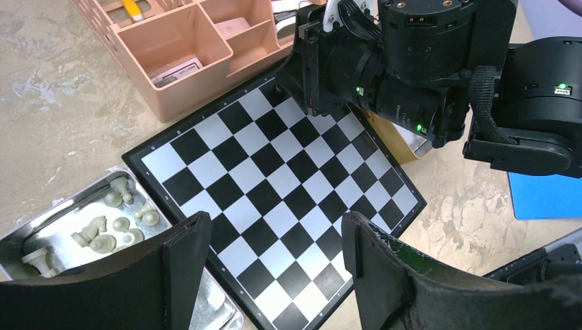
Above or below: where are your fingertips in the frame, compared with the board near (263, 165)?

below

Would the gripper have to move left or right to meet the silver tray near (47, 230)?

left

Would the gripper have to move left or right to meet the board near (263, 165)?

left

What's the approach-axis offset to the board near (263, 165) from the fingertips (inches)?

6.2in

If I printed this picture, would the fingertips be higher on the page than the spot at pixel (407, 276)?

yes

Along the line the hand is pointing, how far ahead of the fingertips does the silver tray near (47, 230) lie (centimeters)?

6.0cm

